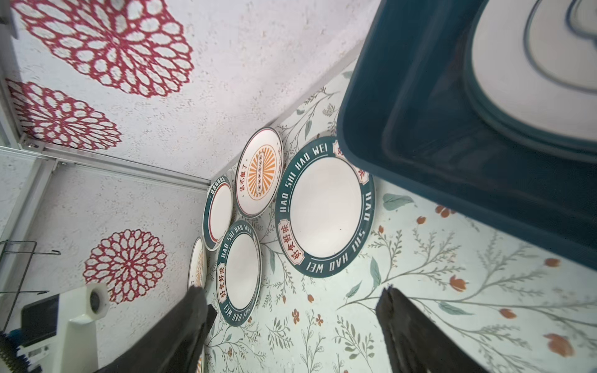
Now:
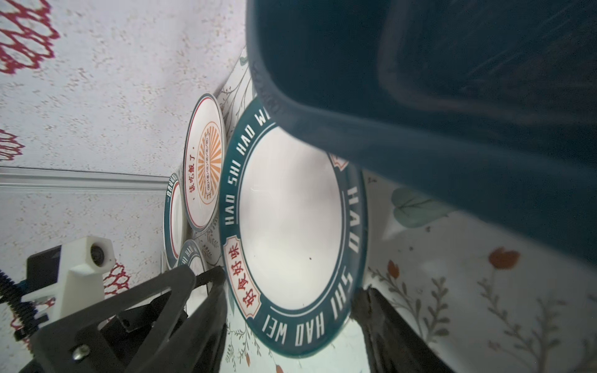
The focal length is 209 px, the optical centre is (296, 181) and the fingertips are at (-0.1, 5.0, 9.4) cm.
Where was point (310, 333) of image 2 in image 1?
[338, 263]
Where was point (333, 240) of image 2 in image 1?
[354, 217]
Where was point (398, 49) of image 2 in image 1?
[389, 135]
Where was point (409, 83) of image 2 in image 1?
[393, 150]
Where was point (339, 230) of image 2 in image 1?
[359, 212]
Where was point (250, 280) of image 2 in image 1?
[296, 245]
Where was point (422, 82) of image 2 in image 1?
[398, 150]
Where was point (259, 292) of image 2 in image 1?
[303, 251]
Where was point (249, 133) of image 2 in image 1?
[306, 157]
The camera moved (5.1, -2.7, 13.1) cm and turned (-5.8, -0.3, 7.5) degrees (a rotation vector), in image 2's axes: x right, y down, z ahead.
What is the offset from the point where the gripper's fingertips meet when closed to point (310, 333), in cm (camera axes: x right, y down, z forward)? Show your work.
Same point in image 1: (338, 263)
Lens distortion: small
With the camera's turn undone = (338, 263) rotated by (5.8, 0.3, -7.5) degrees = (346, 234)
Disparity in y = 234 - 333 = -99 px
Pixels from centre = 234 - 181 = 53 px
Depth = (focal length × move down - pixels from centre × move ahead) / disparity = (209 × (-2.7) - 53 × 13.1) / (-99) = (-564.3 - 694.3) / (-99) = -1258.6 / (-99) = 12.7 cm
Right of the camera ≈ 0.8 cm
Down from the camera ≈ 8.7 cm
From the fingertips = (right, down, depth) - fingertips = (0.8, 8.7, 12.7) - (-0.1, 5.0, 9.4) = (0.9, 3.7, 3.3) cm
Would the fingertips close on that exact spot? no
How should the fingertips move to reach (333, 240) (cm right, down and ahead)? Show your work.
Same point in image 1: (354, 217)
Lens distortion: small
With the camera's turn undone = (354, 217) rotated by (5.8, 0.3, -7.5) degrees = (357, 188)
Disparity in y = 188 - 240 = -52 px
Pixels from centre = 188 - 181 = 7 px
Depth = (focal length × move down - pixels from centre × move ahead) / disparity = (209 × (-2.7) - 7 × 13.1) / (-52) = (-564.3 - 91.7) / (-52) = -656 / (-52) = 12.6 cm
Right of the camera ≈ 2.2 cm
Down from the camera ≈ 3.4 cm
From the fingertips = (right, down, depth) - fingertips = (2.2, 3.4, 12.6) - (-0.1, 5.0, 9.4) = (2.3, -1.6, 3.2) cm
Would the fingertips close on that exact spot? no
